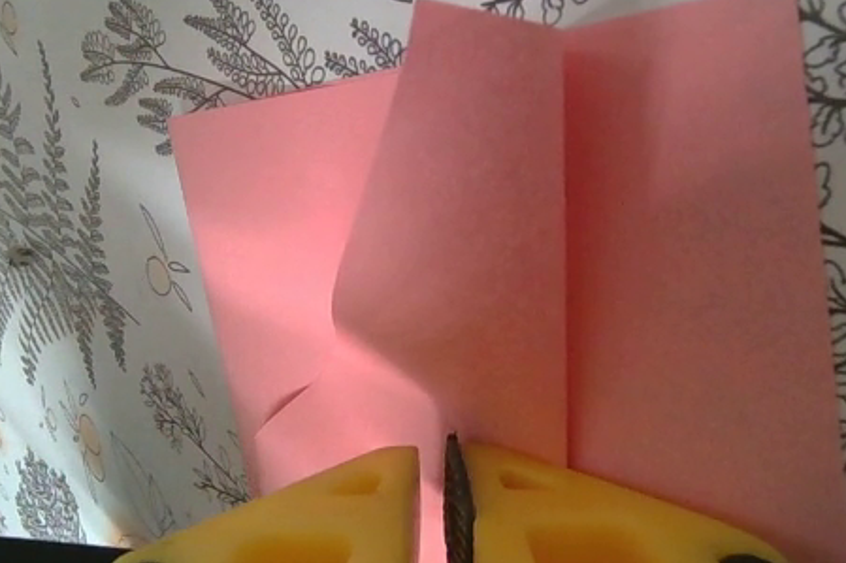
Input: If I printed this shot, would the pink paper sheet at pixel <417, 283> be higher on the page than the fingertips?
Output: yes
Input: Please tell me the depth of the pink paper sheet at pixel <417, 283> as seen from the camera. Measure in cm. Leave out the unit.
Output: 8.7
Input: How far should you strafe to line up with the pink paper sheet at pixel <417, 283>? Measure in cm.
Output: 0.3 to the left
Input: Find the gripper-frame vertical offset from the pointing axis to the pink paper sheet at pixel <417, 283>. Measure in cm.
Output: 2.6 up
